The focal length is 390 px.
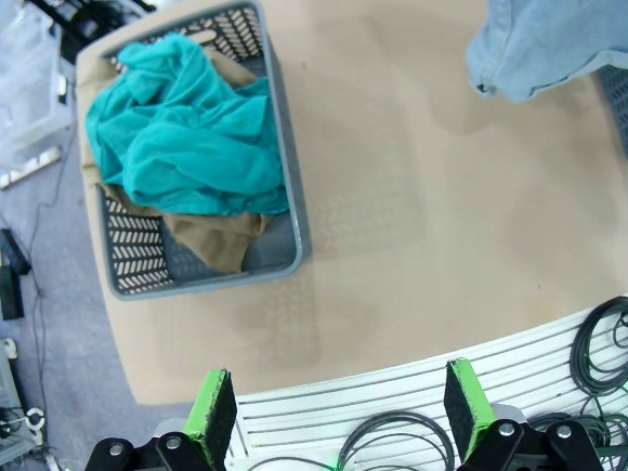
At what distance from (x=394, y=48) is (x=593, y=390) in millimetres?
661

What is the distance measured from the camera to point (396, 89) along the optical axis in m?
0.477

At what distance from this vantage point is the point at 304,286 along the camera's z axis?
1.615 ft

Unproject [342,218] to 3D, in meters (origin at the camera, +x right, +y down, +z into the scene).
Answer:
(0.035, -0.021, 0.486)

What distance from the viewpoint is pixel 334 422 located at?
628mm

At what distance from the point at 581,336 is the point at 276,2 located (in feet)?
2.381

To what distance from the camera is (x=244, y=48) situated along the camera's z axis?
1.544 ft

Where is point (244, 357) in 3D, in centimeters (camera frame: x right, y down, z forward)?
(-9.3, 16.2, 50.3)

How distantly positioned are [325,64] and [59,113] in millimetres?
1586

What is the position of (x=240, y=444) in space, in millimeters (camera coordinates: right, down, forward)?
(-137, 386, 653)

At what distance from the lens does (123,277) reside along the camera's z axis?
0.420 meters

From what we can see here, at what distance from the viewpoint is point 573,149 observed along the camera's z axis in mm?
440

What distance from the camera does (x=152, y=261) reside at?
48.6 centimetres

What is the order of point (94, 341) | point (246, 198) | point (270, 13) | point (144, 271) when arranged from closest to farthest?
point (246, 198) → point (144, 271) → point (270, 13) → point (94, 341)

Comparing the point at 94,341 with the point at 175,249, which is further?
the point at 94,341

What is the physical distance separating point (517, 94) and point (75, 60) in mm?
1946

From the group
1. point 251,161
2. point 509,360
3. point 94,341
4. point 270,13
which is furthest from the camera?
point 94,341

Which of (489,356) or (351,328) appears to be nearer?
(351,328)

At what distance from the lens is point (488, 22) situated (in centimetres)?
27.4

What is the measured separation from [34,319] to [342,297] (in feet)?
6.027

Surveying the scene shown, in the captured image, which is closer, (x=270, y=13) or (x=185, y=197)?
(x=185, y=197)

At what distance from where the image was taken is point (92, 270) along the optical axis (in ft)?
5.025

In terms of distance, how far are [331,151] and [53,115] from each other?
1600 millimetres
